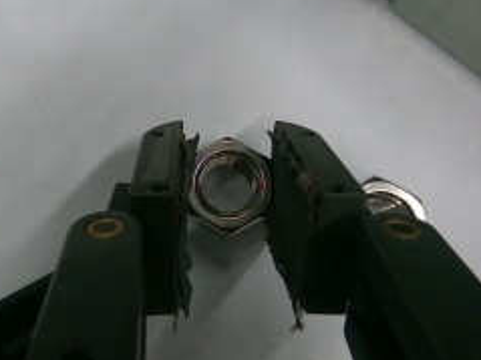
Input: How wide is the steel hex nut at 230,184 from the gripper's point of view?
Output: 1.7cm
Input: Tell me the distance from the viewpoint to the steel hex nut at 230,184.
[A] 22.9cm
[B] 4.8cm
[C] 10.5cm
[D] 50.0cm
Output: C
